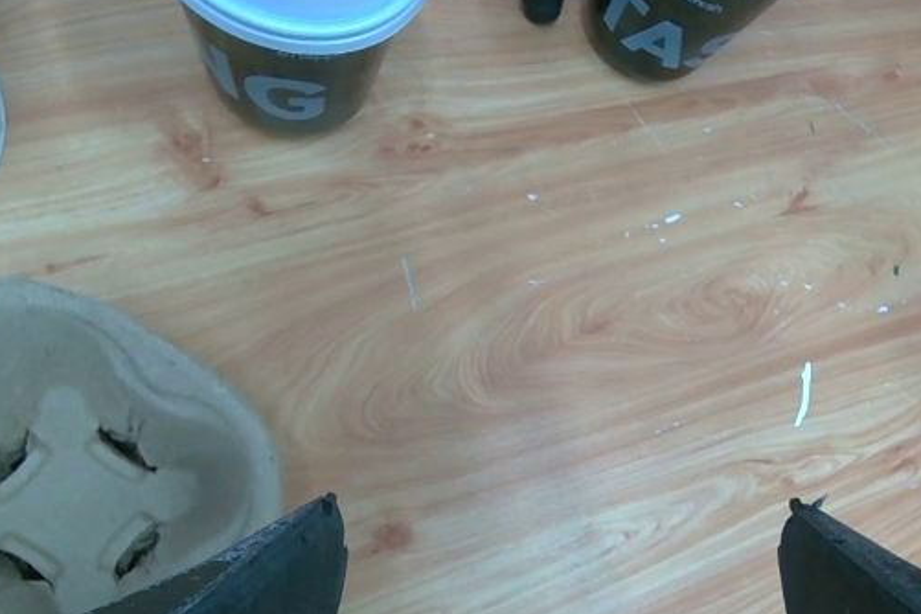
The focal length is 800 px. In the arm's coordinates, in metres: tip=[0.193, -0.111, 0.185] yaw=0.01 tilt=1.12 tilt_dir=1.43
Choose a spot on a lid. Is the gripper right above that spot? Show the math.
Lid: pixel (293, 11)
Spot straight below the gripper: (420, 552)
Gap right in the picture ≈ -0.061 m
Gap up in the picture ≈ 0.152 m
Picture right, in the arm's axes = (cos(yaw), sin(yaw)) = (cos(0.01), sin(0.01)) = (1.000, 0.010)
Picture up, in the arm's axes = (-sin(yaw), cos(yaw)) = (-0.010, 1.000)
Move = gap right × picture right + gap up × picture up = -0.061 × (1.000, 0.010) + 0.152 × (-0.010, 1.000) = (-0.063, 0.151) m
Target = tip + move = (0.193, -0.111) + (-0.063, 0.151) = (0.130, 0.040) m
Distance to move = √((-0.063)² + 0.151²) = 0.164 m
Lined up (within 0.02 m)? 0.164 ≥ 0.02, so no
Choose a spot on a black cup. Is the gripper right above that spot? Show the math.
Black cup: pixel (298, 92)
Spot straight below the gripper: (420, 552)
Gap right in the picture ≈ -0.059 m
Gap up in the picture ≈ 0.156 m
Picture right, in the arm's axes = (cos(yaw), sin(yaw)) = (cos(0.01), sin(0.01)) = (1.000, 0.010)
Picture up, in the arm's axes = (-sin(yaw), cos(yaw)) = (-0.010, 1.000)
Move = gap right × picture right + gap up × picture up = -0.059 × (1.000, 0.010) + 0.156 × (-0.010, 1.000) = (-0.061, 0.155) m
Target = tip + move = (0.193, -0.111) + (-0.061, 0.155) = (0.132, 0.044) m
Distance to move = √((-0.061)² + 0.155²) = 0.167 m
Lined up (within 0.02 m)? 0.167 ≥ 0.02, so no
